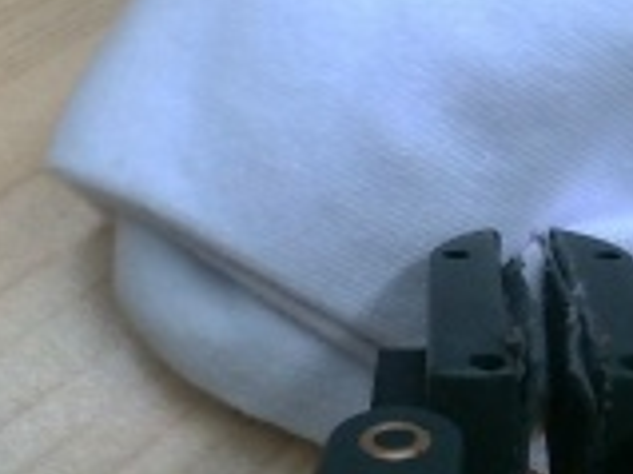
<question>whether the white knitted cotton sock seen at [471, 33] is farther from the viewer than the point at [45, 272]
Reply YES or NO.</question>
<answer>NO</answer>
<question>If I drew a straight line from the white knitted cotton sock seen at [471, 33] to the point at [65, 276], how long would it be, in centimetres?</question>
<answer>6.8 cm</answer>
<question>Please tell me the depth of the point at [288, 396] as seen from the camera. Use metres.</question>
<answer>0.099 m</answer>
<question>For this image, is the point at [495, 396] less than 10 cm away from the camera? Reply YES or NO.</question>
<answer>YES</answer>
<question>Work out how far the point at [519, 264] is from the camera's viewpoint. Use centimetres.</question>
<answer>9.1 cm</answer>
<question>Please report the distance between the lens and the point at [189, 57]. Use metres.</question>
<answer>0.095 m</answer>
